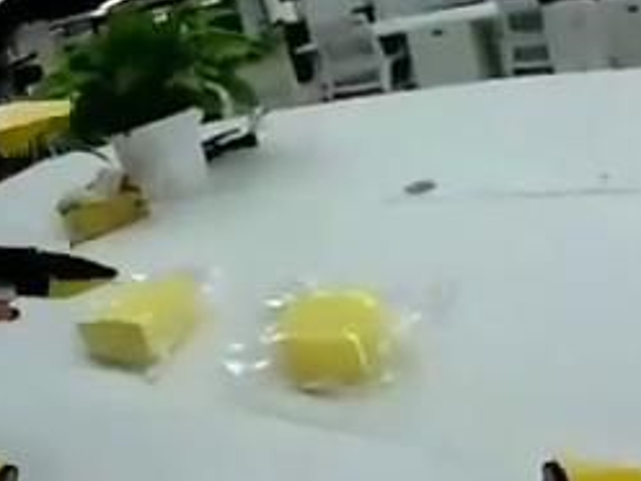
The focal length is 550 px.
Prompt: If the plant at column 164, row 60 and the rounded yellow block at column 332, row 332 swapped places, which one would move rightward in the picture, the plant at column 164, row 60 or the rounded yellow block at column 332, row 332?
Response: the plant

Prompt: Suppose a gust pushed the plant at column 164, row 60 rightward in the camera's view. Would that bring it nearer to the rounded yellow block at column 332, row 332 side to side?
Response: yes

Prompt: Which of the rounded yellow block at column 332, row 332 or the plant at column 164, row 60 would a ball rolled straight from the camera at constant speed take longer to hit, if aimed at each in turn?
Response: the plant

